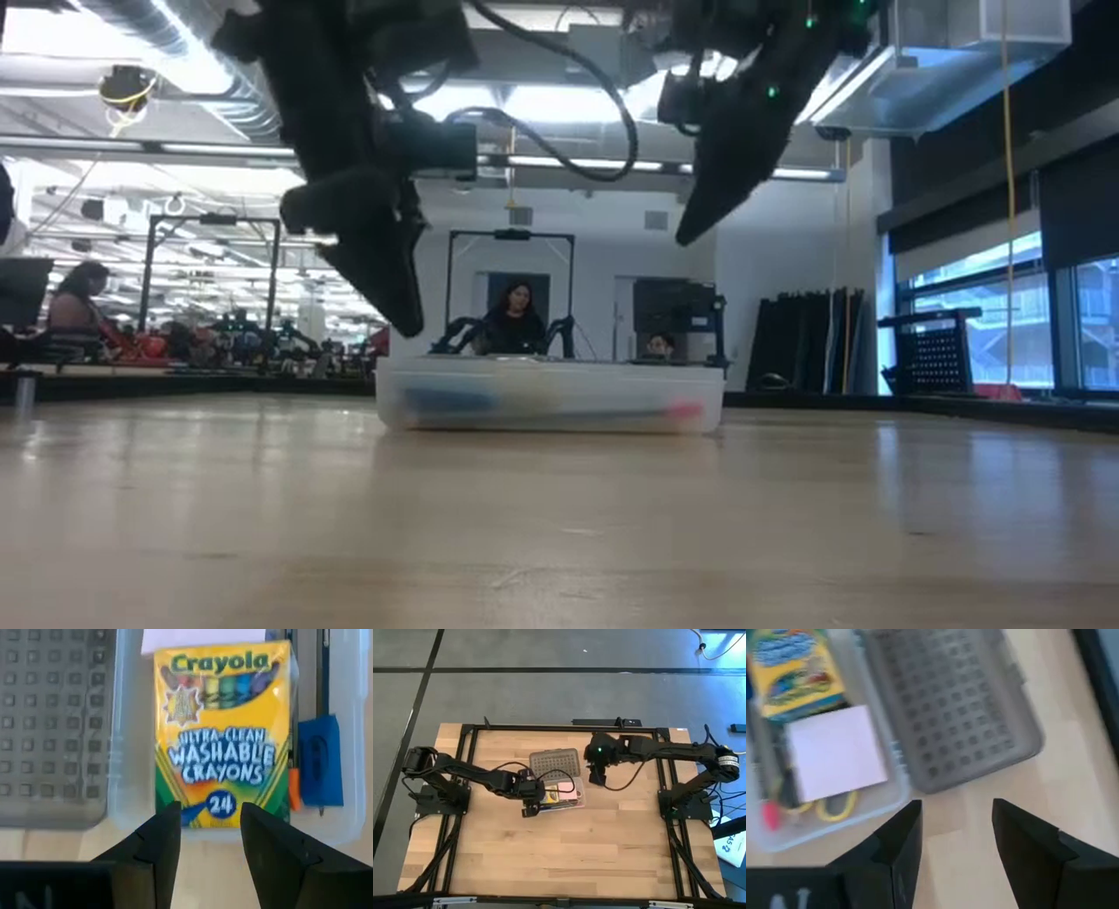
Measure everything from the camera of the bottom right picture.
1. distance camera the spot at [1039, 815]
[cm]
27.7 cm, roughly.
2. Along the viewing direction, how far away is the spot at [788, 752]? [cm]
I'd say 24.4 cm.
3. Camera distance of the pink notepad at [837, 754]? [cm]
Roughly 24.1 cm from the viewpoint.
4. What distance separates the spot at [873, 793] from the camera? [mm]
The depth is 256 mm.
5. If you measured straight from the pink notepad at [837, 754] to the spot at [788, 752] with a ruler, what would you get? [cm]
Somewhere around 4.9 cm.
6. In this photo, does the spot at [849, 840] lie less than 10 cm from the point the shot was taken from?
No
